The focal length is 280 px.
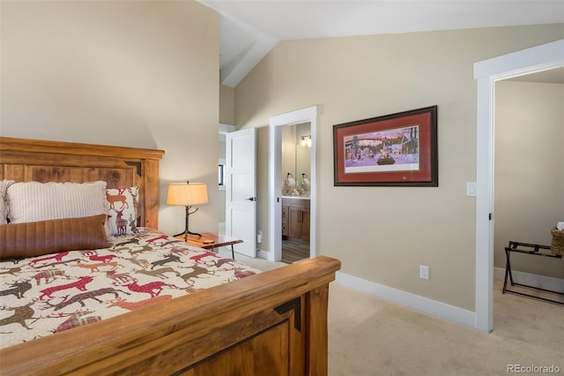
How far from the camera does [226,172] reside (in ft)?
15.6

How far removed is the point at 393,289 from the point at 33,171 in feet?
10.6

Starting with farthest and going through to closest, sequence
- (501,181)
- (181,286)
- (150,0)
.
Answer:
1. (501,181)
2. (150,0)
3. (181,286)

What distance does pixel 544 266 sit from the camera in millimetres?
3088

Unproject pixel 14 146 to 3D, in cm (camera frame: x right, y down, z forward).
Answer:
(-189, -30, 198)

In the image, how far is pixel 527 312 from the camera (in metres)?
2.53

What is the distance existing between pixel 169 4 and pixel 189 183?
1830mm

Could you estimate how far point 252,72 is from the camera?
14.8 ft

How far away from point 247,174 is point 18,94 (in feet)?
8.91

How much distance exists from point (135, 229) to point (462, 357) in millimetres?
2555

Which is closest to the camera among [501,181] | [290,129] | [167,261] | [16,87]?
[167,261]

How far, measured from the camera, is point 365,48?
9.83 ft

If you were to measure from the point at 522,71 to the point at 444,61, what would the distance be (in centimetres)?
57

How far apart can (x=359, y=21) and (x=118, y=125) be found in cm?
249

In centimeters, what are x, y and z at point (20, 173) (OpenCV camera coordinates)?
(-188, -10, 202)

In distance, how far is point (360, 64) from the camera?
9.96 ft

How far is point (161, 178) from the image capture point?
9.38ft

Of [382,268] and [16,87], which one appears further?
[382,268]

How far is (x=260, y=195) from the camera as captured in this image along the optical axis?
4.41 metres

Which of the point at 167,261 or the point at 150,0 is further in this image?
the point at 150,0

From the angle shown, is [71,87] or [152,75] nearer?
[71,87]

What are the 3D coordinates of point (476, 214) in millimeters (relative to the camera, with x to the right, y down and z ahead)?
(1575, 211, 2271)

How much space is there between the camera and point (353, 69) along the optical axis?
310cm
